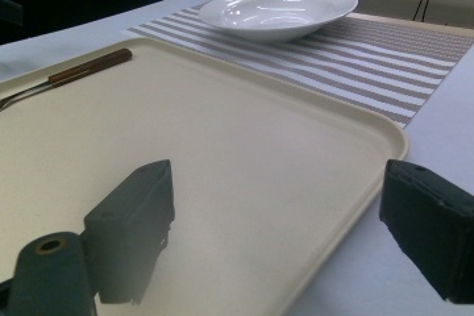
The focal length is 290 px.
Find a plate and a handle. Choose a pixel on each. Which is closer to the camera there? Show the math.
Plate: at (266, 21), depth ≈ 42.4 cm
Handle: at (120, 55), depth ≈ 35.4 cm
Comparison: 35.4 < 42.4
Closer: handle
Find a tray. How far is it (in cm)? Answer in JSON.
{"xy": [277, 152], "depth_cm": 20.5}
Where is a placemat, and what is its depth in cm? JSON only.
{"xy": [378, 63], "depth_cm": 30.2}
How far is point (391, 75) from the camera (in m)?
0.281
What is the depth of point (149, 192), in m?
0.074
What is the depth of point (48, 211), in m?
0.182
